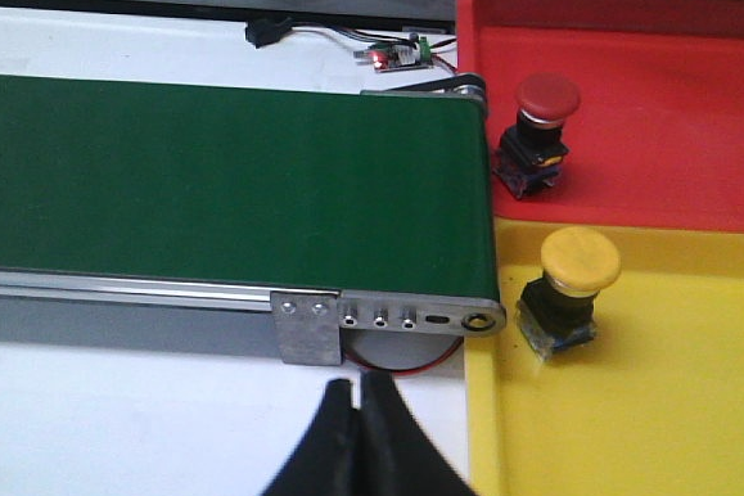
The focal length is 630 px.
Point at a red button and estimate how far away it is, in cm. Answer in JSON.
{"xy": [546, 94], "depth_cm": 37.8}
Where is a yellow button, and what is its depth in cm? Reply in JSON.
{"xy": [581, 260], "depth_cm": 30.3}
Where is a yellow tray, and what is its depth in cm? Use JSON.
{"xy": [621, 447], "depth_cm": 32.5}
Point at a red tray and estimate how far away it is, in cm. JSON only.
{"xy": [667, 135], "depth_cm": 46.1}
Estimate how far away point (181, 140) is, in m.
0.365
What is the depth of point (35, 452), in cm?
32.8
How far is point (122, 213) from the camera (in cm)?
33.1
